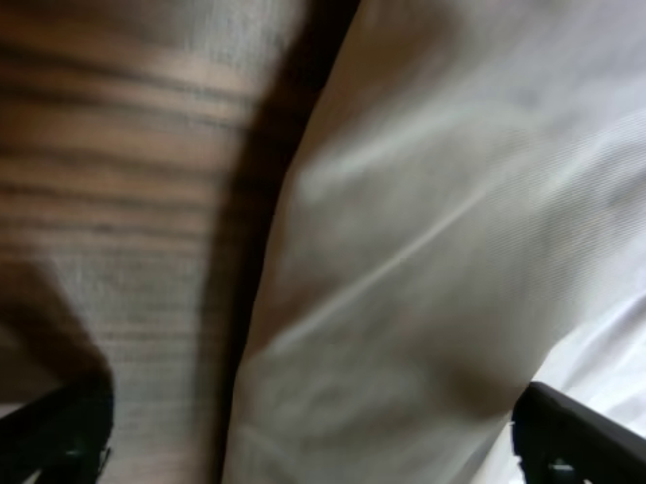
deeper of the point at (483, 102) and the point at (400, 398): point at (400, 398)
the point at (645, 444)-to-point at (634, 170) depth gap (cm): 6.1
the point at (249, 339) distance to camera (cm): 10.4
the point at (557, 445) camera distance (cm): 7.9
